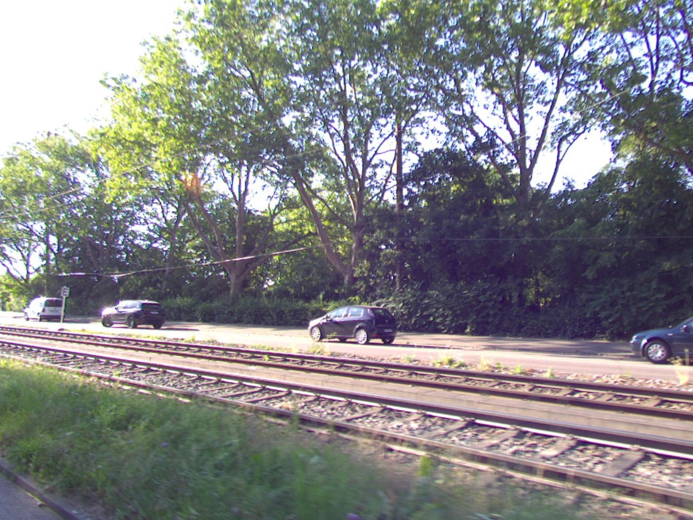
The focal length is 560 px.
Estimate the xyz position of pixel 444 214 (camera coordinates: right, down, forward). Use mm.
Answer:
(4351, -1953, 24509)

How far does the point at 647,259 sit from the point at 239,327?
24.6m

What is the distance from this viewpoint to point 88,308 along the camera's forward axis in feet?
176

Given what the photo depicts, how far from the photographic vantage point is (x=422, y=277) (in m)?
27.9

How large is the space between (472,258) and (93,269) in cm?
4284

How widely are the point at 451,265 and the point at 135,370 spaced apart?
57.5 feet

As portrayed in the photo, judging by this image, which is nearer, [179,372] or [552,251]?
[179,372]

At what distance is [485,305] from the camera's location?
23.8 metres

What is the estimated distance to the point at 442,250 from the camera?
2573cm

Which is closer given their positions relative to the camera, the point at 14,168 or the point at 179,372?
the point at 179,372

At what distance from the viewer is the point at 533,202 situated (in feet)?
75.9

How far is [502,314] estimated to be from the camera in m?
23.6

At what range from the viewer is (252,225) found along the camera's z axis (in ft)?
148

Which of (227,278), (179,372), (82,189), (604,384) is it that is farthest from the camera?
(82,189)

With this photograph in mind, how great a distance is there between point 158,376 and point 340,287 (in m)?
23.0

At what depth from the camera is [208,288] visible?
4159 centimetres

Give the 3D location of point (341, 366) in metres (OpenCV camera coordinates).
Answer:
(-0.09, 2.28, 12.28)

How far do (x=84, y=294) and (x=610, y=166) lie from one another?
46339 millimetres

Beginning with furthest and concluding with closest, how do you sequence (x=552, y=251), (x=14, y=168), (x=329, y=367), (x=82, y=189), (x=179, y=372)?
(x=14, y=168) → (x=82, y=189) → (x=552, y=251) → (x=329, y=367) → (x=179, y=372)

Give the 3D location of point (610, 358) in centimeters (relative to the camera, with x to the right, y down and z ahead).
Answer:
(769, 280, 1559)

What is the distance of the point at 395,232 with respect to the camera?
1022 inches

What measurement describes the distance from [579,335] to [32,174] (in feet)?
166

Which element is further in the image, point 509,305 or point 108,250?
point 108,250
